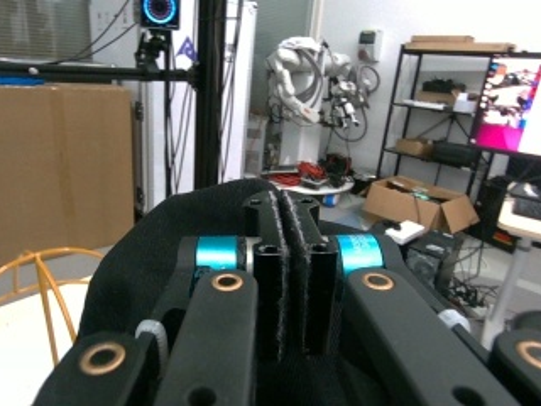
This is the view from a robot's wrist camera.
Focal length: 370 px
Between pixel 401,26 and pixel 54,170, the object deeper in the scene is pixel 401,26.
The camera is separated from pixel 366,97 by 3.4 meters.
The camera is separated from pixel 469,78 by 2.9 meters.
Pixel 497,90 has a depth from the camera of 1.5 meters.
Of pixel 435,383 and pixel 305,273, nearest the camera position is pixel 435,383.
